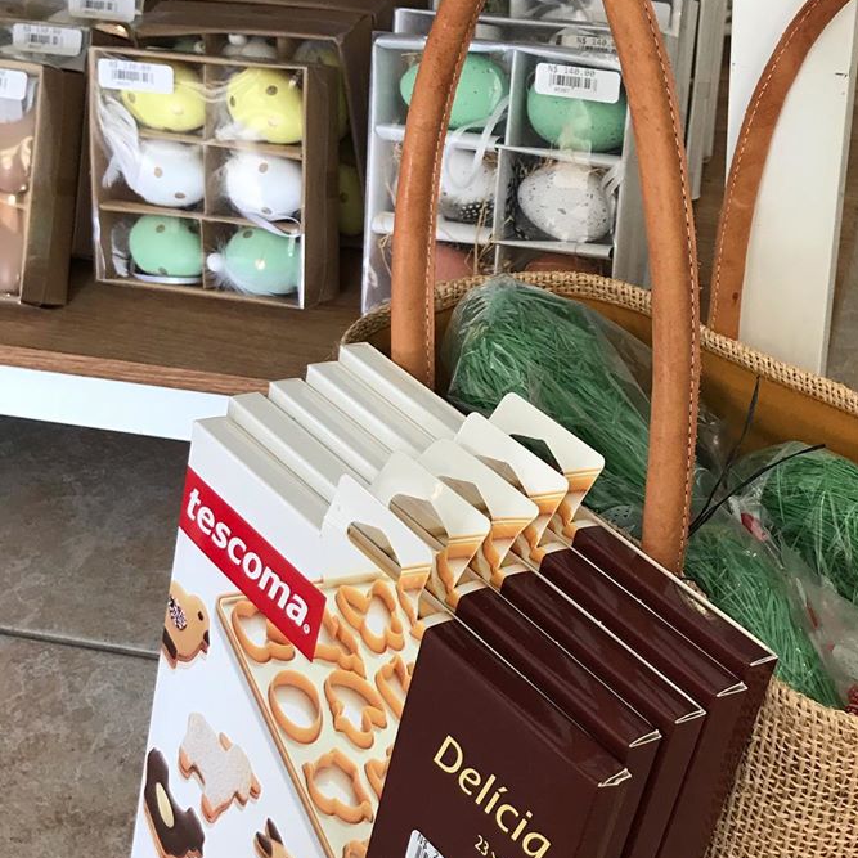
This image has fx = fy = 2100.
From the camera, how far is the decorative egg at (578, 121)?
The estimated depth of the decorative egg at (578, 121) from the camera is 123.9 centimeters.
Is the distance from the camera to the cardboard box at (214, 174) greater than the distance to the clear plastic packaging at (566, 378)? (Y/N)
Y
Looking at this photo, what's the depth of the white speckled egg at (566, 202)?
Relative to the camera, the white speckled egg at (566, 202) sits at a depth of 125.4 centimeters.
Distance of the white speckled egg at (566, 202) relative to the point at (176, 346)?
The vector from the point at (176, 346) to the white speckled egg at (566, 202) has a length of 25.5 centimeters.
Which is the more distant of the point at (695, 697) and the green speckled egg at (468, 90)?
Looking at the point at (695, 697) and the green speckled egg at (468, 90), the one further back is the green speckled egg at (468, 90).
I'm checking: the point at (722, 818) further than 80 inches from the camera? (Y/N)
N
